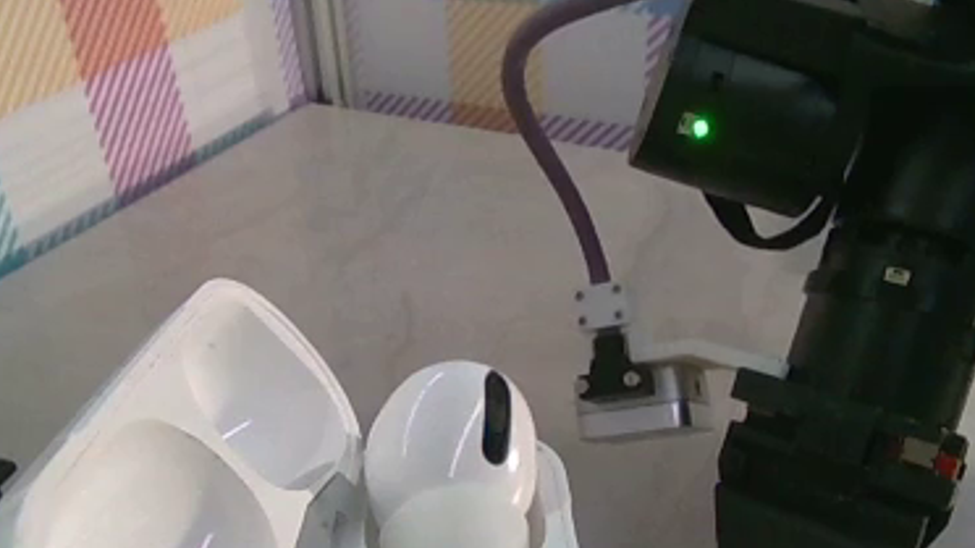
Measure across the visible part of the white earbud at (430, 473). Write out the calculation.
Real size ≈ 1.4 cm
Edge pixels: (365, 473), (535, 473)
Size in the image = 535 - 365 = 170 px
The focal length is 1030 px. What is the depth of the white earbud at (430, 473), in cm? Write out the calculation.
Depth = focal length × real size / size in the image = 1030 × 1.4 / 170 = 8.5 cm
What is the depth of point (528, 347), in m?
0.538
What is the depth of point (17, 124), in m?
0.670
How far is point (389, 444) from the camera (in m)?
0.088
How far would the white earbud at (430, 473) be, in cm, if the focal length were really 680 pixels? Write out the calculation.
Depth = focal length × real size / size in the image = 680 × 1.4 / 170 = 5.6 cm
